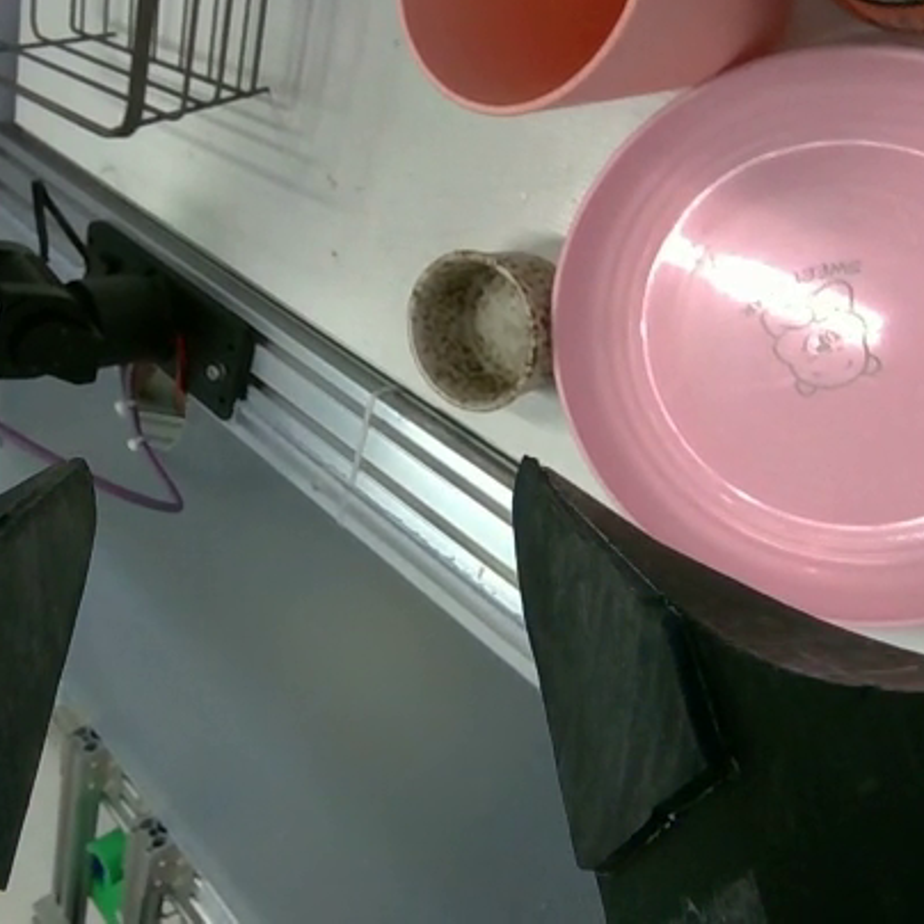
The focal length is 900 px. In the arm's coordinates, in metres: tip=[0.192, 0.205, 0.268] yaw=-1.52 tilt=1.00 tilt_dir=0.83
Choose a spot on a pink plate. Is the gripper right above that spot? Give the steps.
Pink plate: pixel (799, 300)
Going straight down, the gripper lands at: (856, 309)
Offset right in the picture ≈ -0.020 m
Offset up in the picture ≈ 0.001 m
Picture right, in the arm's axes = (cos(yaw), sin(yaw)) = (cos(-1.52), sin(-1.52)) = (0.051, -0.999)
Picture up, in the arm's axes = (-sin(yaw), cos(yaw)) = (0.999, 0.051)
Move = offset right × picture right + offset up × picture up = -0.020 × (0.051, -0.999) + 0.001 × (0.999, 0.051) = (0.000, 0.020) m
Target = tip + move = (0.192, 0.205) + (0.000, 0.020) = (0.192, 0.225) m
Distance to move = √(0.000² + 0.020²) = 0.02000 m
Lined up (within 0.02 m)? 0.02000 ≥ 0.02, so no
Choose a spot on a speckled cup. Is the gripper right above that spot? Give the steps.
Speckled cup: pixel (479, 305)
Going straight down, the gripper lands at: (856, 309)
Offset right in the picture ≈ -0.164 m
Offset up in the picture ≈ -0.017 m
Picture right, in the arm's axes = (cos(yaw), sin(yaw)) = (cos(-1.52), sin(-1.52)) = (0.051, -0.999)
Picture up, in the arm's axes = (-sin(yaw), cos(yaw)) = (0.999, 0.051)
Move = offset right × picture right + offset up × picture up = -0.164 × (0.051, -0.999) + (-0.017) × (0.999, 0.051) = (-0.025, 0.163) m
Target = tip + move = (0.192, 0.205) + (-0.025, 0.163) = (0.167, 0.368) m
Distance to move = √((-0.025)² + 0.163²) = 0.165 m
Lined up (within 0.02 m)? 0.165 ≥ 0.02, so no
